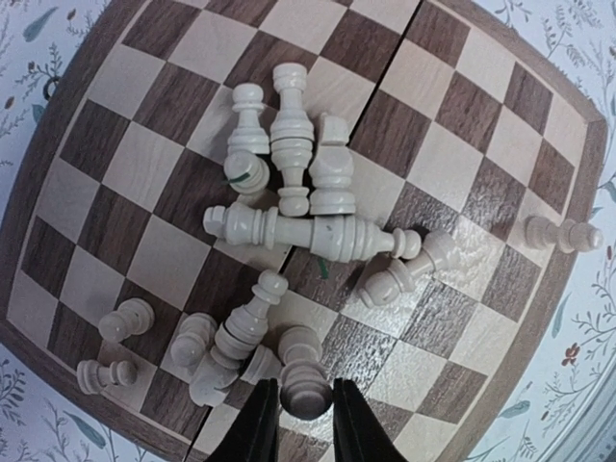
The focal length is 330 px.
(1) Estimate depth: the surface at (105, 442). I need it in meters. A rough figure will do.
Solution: It's about 0.15 meters away.
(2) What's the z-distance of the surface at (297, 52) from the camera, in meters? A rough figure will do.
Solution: 0.13 meters or so.
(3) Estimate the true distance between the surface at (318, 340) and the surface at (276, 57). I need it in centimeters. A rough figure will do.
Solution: Roughly 12 centimeters in a straight line.
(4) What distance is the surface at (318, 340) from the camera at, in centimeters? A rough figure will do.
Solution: It's roughly 13 centimeters from the lens.
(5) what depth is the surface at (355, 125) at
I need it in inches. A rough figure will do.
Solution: Approximately 5 inches.
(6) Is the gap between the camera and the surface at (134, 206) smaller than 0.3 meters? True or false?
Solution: true
